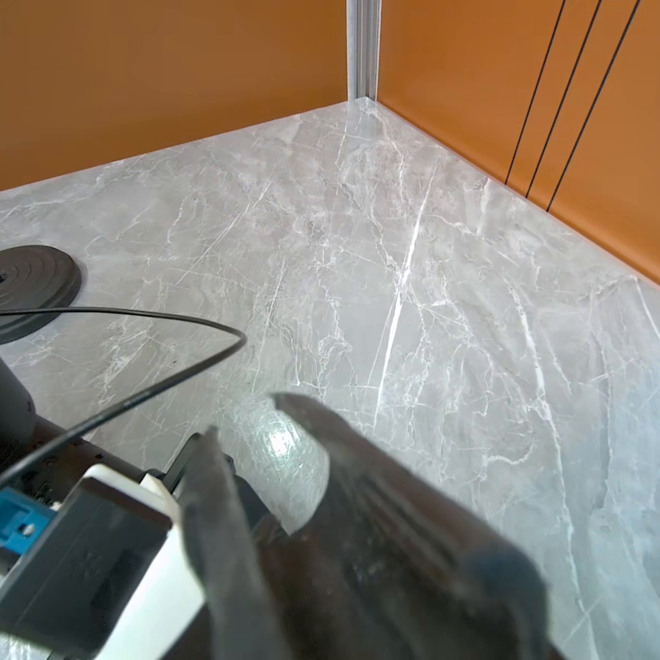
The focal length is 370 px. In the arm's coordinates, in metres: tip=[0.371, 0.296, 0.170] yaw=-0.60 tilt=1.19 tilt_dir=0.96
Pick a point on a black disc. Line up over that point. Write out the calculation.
Black disc: pixel (28, 276)
Spot straight below the gripper: (357, 613)
Gap right in the image ≈ -0.312 m
Gap up in the image ≈ 0.231 m
Image right, in the arm's axes = (cos(yaw), sin(yaw)) = (cos(-0.60), sin(-0.60)) = (0.825, -0.565)
Image up, in the arm's axes = (-sin(yaw), cos(yaw)) = (0.565, 0.825)
Move = gap right * image right + gap up * image up = -0.312 * (0.825, -0.565) + 0.231 * (0.565, 0.825) = (-0.127, 0.367) m
Target = tip + move = (0.371, 0.296) + (-0.127, 0.367) = (0.244, 0.663) m
Distance to move = sqrt((-0.127)^2 + 0.367^2) = 0.388 m
Lined up already (within 0.02 m)? 0.388 >= 0.02, so no
